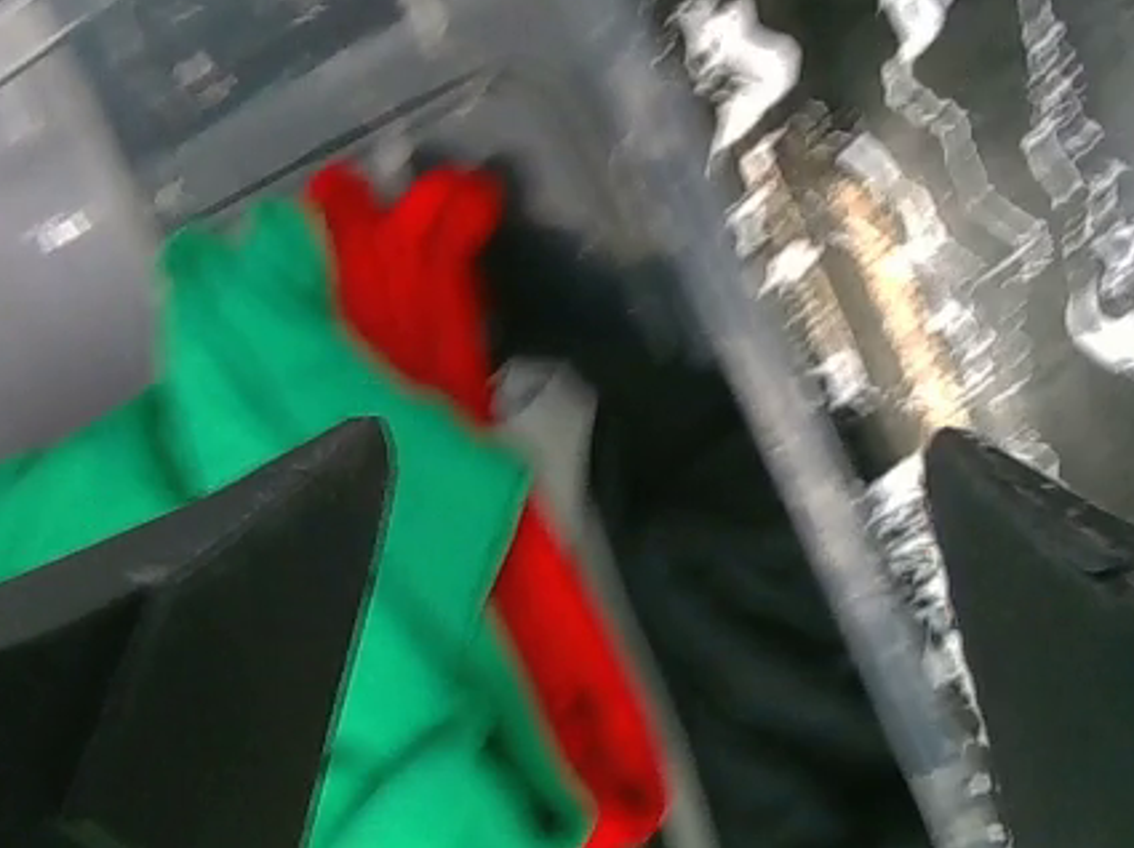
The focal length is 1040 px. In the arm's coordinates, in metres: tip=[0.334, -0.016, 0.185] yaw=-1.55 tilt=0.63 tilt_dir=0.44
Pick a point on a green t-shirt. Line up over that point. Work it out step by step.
Green t-shirt: at (428, 673)
Where the gripper would land: (828, 209)
Offset right in the picture ≈ -0.077 m
Offset up in the picture ≈ -0.100 m
Picture right, in the arm's axes = (cos(yaw), sin(yaw)) = (cos(-1.55), sin(-1.55)) = (0.021, -1.000)
Picture up, in the arm's axes = (-sin(yaw), cos(yaw)) = (1.000, 0.021)
Move = offset right * picture right + offset up * picture up = -0.077 * (0.021, -1.000) + (-0.100) * (1.000, 0.021) = (-0.102, 0.075) m
New position = tip + move = (0.334, -0.016) + (-0.102, 0.075) = (0.232, 0.059) m
Length of the move = sqrt((-0.102)^2 + 0.075^2) = 0.127 m
Lined up to begin with (within 0.02 m)? 0.127 >= 0.02, so no
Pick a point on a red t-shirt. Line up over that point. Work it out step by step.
Red t-shirt: at (454, 300)
Where the gripper would land: (828, 209)
Offset right in the picture ≈ -0.099 m
Offset up in the picture ≈ -0.024 m
Picture right, in the arm's axes = (cos(yaw), sin(yaw)) = (cos(-1.55), sin(-1.55)) = (0.021, -1.000)
Picture up, in the arm's axes = (-sin(yaw), cos(yaw)) = (1.000, 0.021)
Move = offset right * picture right + offset up * picture up = -0.099 * (0.021, -1.000) + (-0.024) * (1.000, 0.021) = (-0.026, 0.098) m
New position = tip + move = (0.334, -0.016) + (-0.026, 0.098) = (0.308, 0.082) m
Length of the move = sqrt((-0.026)^2 + 0.098^2) = 0.101 m
Lined up to begin with (within 0.02 m)? 0.101 >= 0.02, so no
